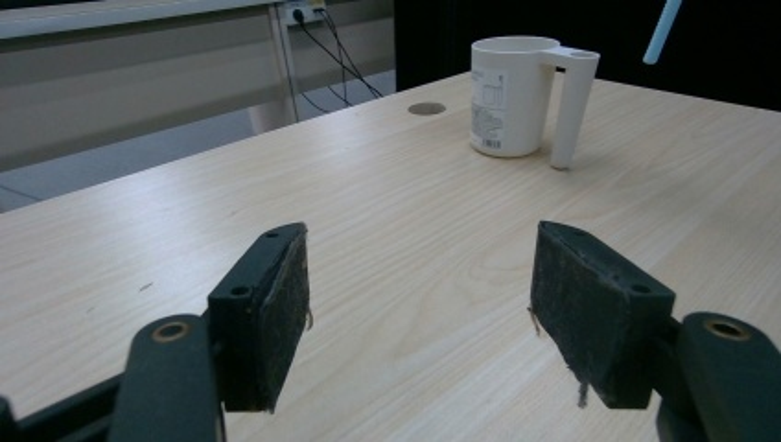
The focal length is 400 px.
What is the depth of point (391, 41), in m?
1.645
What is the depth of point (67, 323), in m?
0.232
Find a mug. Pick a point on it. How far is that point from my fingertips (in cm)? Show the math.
Where the fingertips would meet: at (426, 243), depth ≈ 11.2 cm
Mug: at (511, 98), depth ≈ 34.1 cm
Ahead = object depth − fingertip depth = 34.1 − 11.2 = 22.9 cm
Right of the fingertips ≈ 9.4 cm
Down from the fingertips ≈ -11.1 cm
Straight-line distance = √(ahead² + right² + down²) = √(22.9² + 9.4² + (-11.1)²) = 27.1 cm
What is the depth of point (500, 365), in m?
0.195
